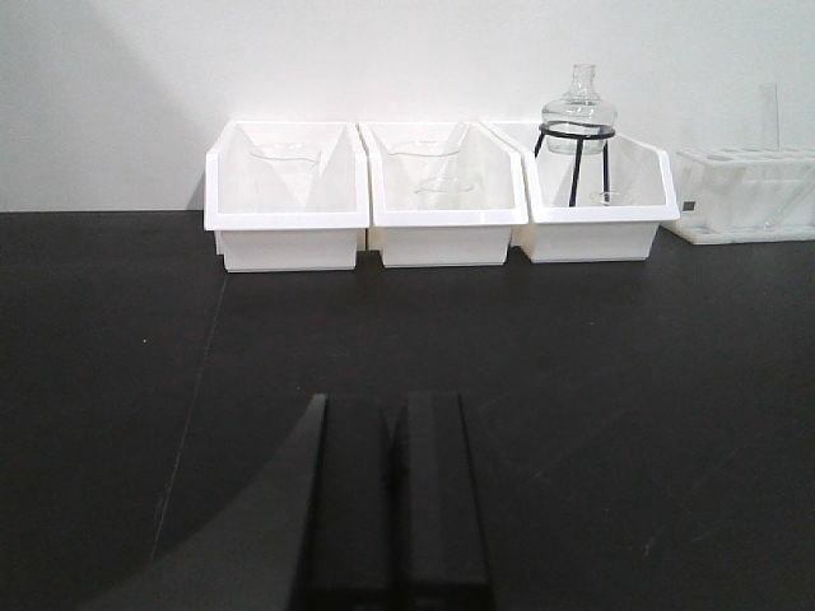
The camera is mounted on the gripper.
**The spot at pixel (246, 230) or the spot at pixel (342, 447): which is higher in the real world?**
The one that's higher is the spot at pixel (342, 447).

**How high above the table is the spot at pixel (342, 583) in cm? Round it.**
The spot at pixel (342, 583) is 19 centimetres above the table.

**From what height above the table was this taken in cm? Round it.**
The camera is 25 centimetres above the table.

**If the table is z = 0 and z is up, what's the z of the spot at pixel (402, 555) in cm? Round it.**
Relative to the table, the height of the spot at pixel (402, 555) is 19 centimetres.

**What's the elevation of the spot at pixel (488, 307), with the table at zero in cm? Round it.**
Measured up from the table, the spot at pixel (488, 307) is at 0 centimetres.

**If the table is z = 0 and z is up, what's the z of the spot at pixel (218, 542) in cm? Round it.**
The spot at pixel (218, 542) is 19 centimetres above the table.

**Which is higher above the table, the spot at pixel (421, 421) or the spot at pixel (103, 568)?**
Of the spot at pixel (421, 421) and the spot at pixel (103, 568), the spot at pixel (421, 421) is higher.

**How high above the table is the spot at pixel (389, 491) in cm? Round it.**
Measured up from the table, the spot at pixel (389, 491) is at 19 centimetres.

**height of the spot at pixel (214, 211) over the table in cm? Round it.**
The spot at pixel (214, 211) is 7 centimetres above the table.

